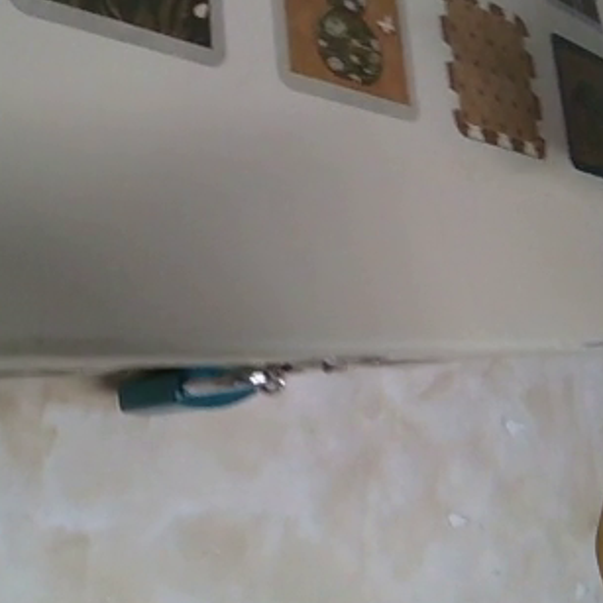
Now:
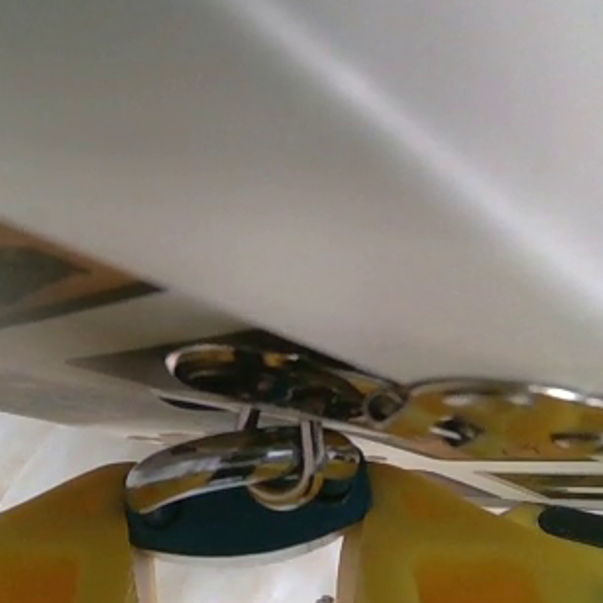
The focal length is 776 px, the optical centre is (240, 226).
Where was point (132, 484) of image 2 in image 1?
on the gripper
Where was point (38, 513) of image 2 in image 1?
on the gripper
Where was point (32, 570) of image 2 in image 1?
on the gripper
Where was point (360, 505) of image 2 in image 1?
on the gripper
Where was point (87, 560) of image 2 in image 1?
on the gripper
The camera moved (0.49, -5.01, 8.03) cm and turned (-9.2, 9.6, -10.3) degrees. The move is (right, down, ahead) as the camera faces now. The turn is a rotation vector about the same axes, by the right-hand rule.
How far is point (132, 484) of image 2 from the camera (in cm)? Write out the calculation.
Same point in image 1: it moves with the camera, so can't triangulate
Depth ≈ 8.1 cm
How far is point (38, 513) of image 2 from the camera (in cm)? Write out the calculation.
Same point in image 1: it moves with the camera, so can't triangulate
Depth ≈ 7.8 cm
